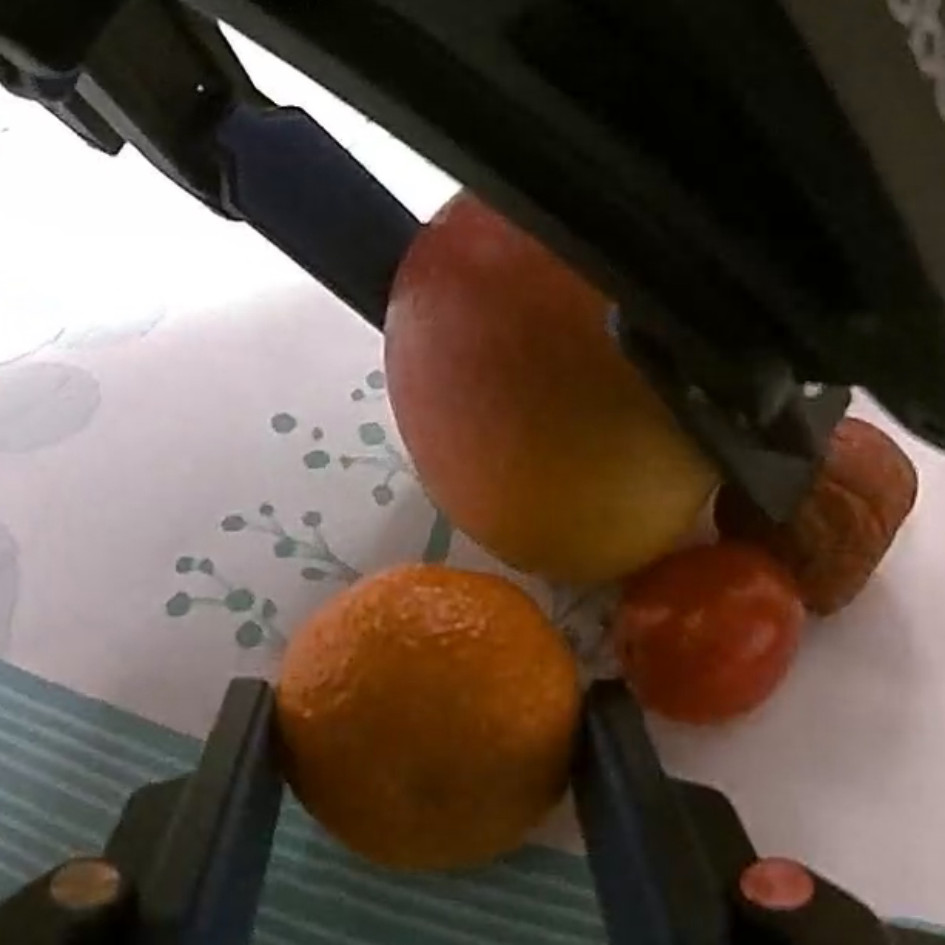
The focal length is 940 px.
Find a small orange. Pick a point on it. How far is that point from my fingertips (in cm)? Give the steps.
Where the fingertips would meet: pixel (433, 719), depth ~ 12.9 cm
Small orange: pixel (426, 696), depth ~ 10.6 cm
Forward = object depth - fingertip depth = 10.6 - 12.9 = -2.3 cm
Right of the fingertips ~ -0.1 cm
Down from the fingertips ~ -0.9 cm
Straight-line distance = sqrt(forward**2 + right**2 + down**2) = sqrt((-2.3)**2 + (-0.1)**2 + (-0.9)**2) = 2.5 cm
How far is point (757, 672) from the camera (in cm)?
12.4
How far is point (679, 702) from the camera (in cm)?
12.6
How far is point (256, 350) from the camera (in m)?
0.20
